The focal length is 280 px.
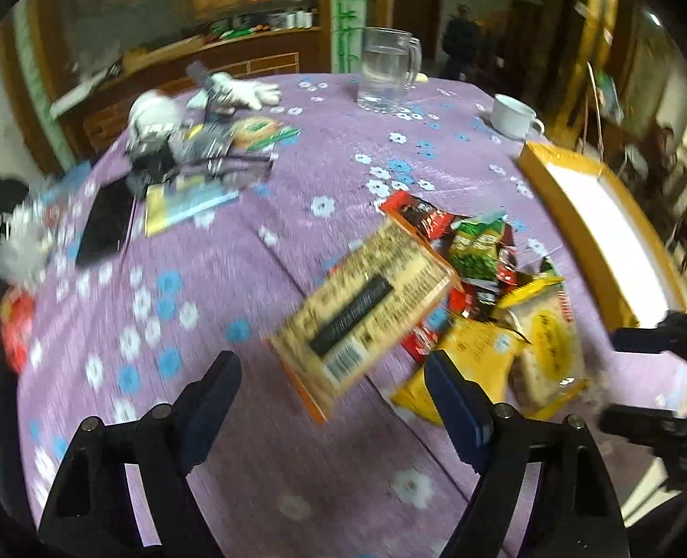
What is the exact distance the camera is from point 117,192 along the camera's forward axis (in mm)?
264

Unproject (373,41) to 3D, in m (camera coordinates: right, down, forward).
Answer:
(0.051, -0.358, 0.307)

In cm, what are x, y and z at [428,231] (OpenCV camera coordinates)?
(7.5, -4.2, 23.7)

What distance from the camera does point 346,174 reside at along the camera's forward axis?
0.289m

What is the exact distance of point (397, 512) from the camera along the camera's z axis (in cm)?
12.2

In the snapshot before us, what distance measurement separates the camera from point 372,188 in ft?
0.908

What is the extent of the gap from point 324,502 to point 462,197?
12.21 inches

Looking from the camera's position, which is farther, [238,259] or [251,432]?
[238,259]

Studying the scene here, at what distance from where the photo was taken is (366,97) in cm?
39.6

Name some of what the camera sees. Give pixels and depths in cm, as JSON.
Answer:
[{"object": "long cracker pack", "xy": [367, 307], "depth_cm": 15.9}]

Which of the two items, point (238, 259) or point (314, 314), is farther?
point (238, 259)

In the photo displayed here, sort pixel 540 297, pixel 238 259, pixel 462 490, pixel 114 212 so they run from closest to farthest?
1. pixel 462 490
2. pixel 540 297
3. pixel 238 259
4. pixel 114 212

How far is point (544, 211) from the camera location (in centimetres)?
29.0

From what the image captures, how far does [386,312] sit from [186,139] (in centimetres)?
33.4

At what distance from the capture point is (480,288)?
20.6 cm

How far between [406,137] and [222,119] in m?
0.291

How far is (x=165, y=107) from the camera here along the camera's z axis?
292mm

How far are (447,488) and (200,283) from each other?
23.7 centimetres
